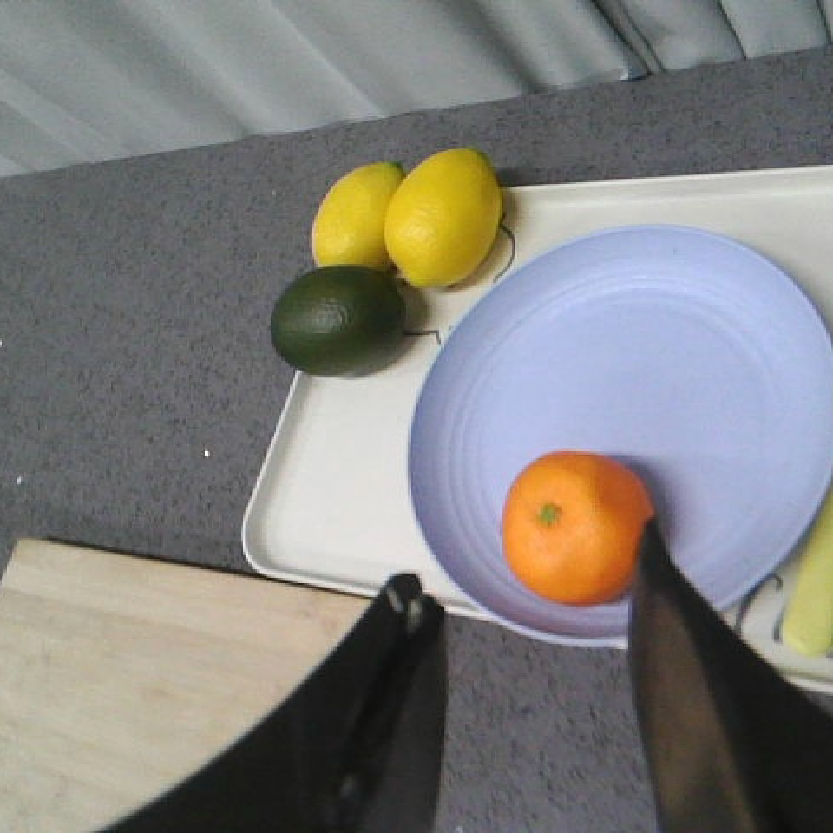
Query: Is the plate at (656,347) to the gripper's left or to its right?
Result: right
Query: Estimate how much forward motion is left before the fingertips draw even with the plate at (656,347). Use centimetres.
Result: around 34.1 cm
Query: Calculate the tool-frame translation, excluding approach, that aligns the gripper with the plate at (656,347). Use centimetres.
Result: right 7.1 cm, down 6.6 cm
